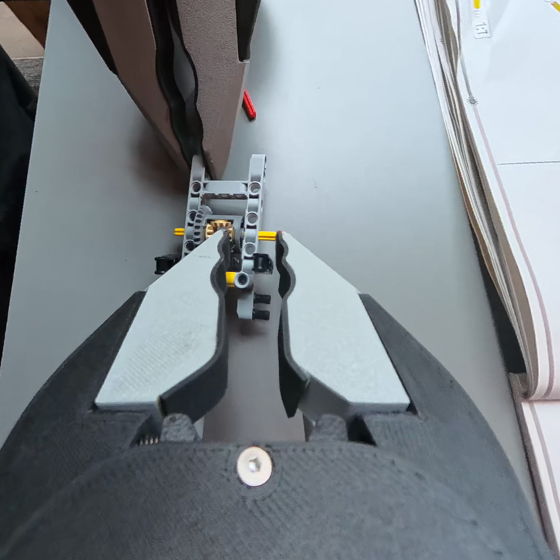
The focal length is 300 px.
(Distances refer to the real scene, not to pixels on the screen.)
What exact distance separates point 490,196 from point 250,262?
0.13 meters

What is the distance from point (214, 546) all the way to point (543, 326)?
16.8 centimetres

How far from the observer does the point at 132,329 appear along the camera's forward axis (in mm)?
79

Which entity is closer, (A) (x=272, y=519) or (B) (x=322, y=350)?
(A) (x=272, y=519)

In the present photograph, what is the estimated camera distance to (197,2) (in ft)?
0.36

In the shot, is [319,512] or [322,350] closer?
[319,512]

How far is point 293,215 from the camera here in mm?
172

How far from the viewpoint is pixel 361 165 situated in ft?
0.58

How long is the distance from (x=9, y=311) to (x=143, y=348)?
0.492ft

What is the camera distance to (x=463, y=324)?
0.553 feet

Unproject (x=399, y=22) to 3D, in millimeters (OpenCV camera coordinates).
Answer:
(75, -164, 185)

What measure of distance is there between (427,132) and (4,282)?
269mm

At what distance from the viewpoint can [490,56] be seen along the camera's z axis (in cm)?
17.8

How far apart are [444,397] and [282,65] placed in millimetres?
199

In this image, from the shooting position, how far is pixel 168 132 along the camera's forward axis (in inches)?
5.57

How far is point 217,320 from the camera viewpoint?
0.08 meters

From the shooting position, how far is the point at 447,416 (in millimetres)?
67

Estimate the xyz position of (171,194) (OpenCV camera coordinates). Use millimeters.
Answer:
(-66, -52, 170)

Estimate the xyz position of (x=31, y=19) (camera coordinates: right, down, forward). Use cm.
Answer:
(-65.9, -69.2, 68.3)

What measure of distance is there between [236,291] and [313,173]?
0.08 meters
